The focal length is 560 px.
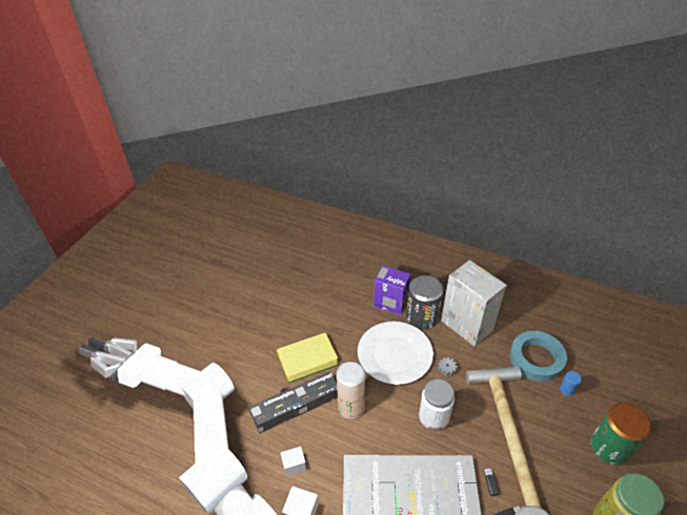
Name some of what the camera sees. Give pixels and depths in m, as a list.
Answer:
- can (350, 390): 1.038 m
- box (472, 302): 1.162 m
- jar (437, 404): 1.032 m

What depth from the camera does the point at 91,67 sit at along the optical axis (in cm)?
151.9

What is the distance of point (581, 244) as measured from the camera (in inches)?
101.48

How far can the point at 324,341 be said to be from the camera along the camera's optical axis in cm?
122.0

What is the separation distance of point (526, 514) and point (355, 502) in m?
0.296

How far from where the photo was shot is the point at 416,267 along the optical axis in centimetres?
141.1

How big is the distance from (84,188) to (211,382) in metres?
1.091

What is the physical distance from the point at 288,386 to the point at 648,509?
68.3 cm

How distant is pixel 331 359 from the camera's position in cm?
118.7

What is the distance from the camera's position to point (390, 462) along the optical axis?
1042 mm

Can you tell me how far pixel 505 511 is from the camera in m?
0.982

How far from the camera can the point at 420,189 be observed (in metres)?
2.875

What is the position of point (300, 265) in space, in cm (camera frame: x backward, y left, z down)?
(-142.3, 11.0, 2.1)

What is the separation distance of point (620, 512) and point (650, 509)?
0.045 meters

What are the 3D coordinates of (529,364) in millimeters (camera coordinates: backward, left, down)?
(-1177, -395, 227)
